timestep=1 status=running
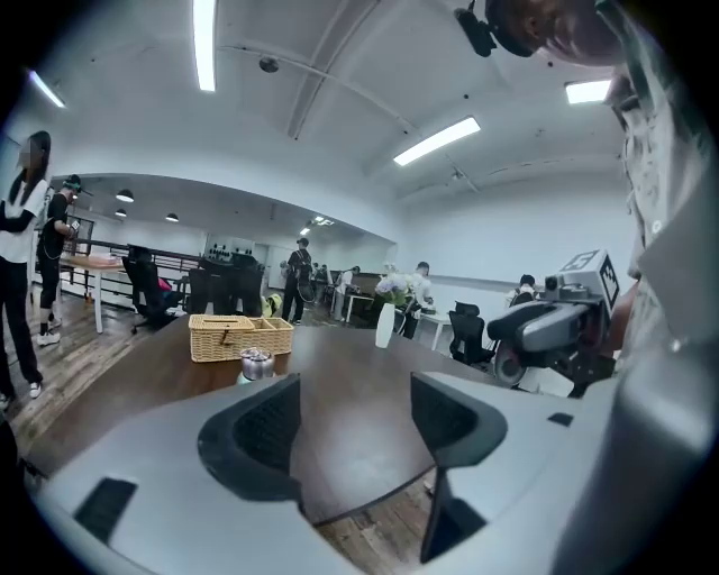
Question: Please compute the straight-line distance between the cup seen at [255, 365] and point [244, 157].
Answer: 3.30 m

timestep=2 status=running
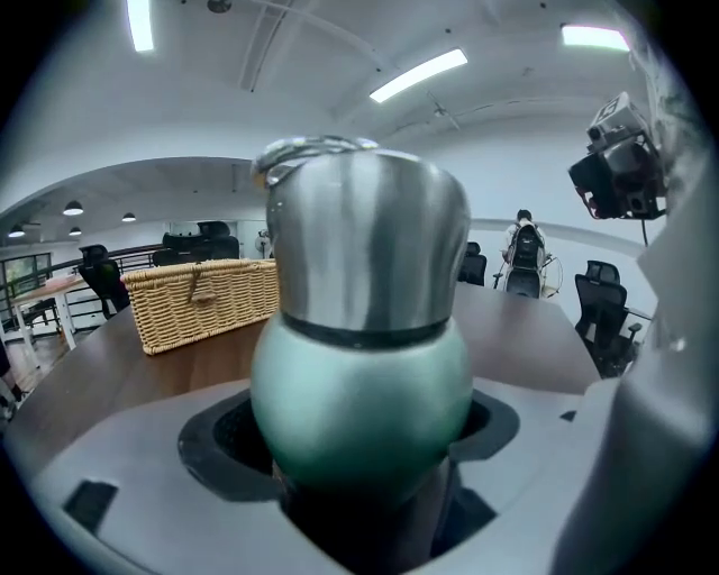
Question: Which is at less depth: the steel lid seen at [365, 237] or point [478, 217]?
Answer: the steel lid seen at [365, 237]

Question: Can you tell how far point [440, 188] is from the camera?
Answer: 0.05 m

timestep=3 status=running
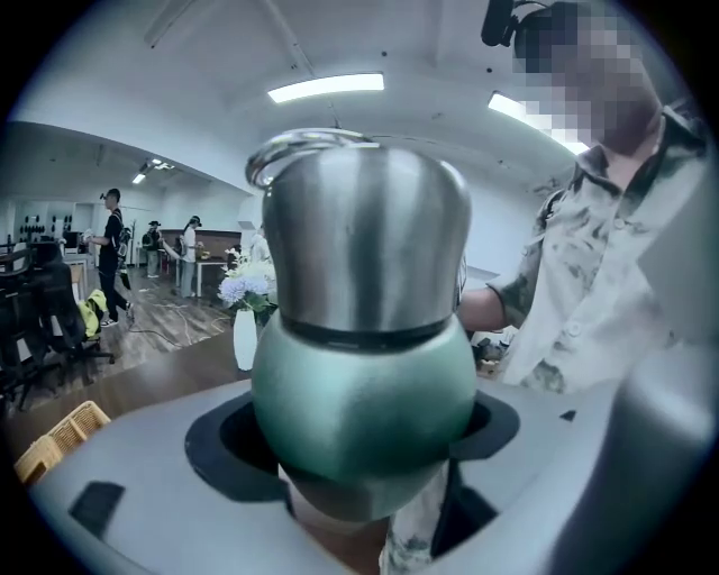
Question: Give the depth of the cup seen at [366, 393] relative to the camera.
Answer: 0.05 m

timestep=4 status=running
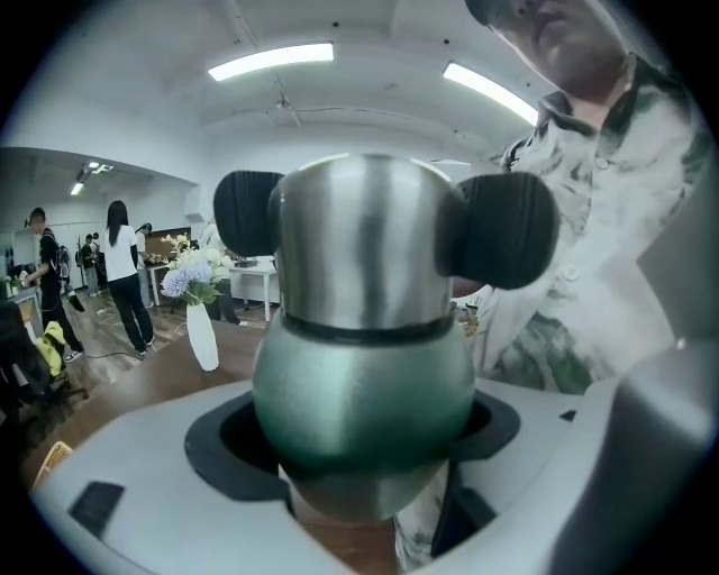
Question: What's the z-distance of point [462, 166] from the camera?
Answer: 0.10 m

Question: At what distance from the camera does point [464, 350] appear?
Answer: 0.07 m

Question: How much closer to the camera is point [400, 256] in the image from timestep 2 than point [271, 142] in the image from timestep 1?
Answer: 2.06 m

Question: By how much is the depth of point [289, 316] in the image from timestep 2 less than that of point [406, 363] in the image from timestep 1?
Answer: 0.56 m

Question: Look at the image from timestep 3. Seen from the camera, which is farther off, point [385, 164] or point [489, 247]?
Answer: point [489, 247]

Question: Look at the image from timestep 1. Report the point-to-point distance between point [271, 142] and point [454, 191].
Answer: 3.29 m

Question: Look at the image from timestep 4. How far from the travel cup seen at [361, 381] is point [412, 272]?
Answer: 0.04 m

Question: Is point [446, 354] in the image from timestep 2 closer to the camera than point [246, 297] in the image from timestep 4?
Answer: yes

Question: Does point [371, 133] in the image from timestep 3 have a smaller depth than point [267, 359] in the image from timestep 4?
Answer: no

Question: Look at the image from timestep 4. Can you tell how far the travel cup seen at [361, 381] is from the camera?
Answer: 0.05 m

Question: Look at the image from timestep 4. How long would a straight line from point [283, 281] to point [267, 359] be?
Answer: 0.03 m

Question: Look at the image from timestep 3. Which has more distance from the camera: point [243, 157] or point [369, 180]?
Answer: point [243, 157]

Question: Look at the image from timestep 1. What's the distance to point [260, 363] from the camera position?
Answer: 0.22 m

